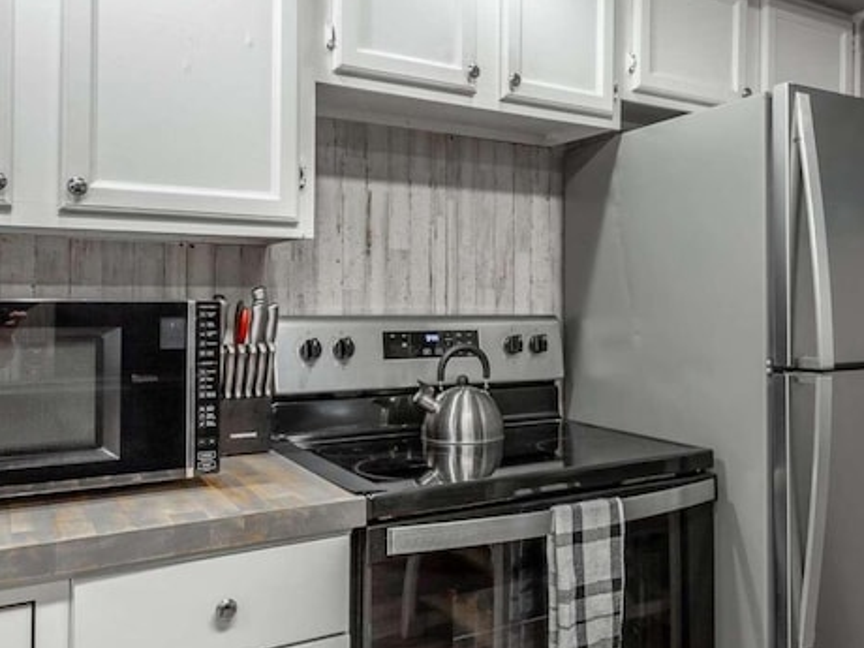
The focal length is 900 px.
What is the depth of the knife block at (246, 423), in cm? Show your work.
Opposite edges: (245, 397), (245, 454)
Physical size ≈ 12.2 cm
Size in pixels = 454 − 397 = 57 px
Depth = focal length × physical size ÷ size in pixels = 900 × 12.2 ÷ 57 = 192.6 cm
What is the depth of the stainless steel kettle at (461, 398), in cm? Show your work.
Opposite edges: (459, 342), (459, 446)
Physical size ≈ 22.4 cm
Size in pixels = 446 − 342 = 104 px
Depth = focal length × physical size ÷ size in pixels = 900 × 22.4 ÷ 104 = 193.8 cm
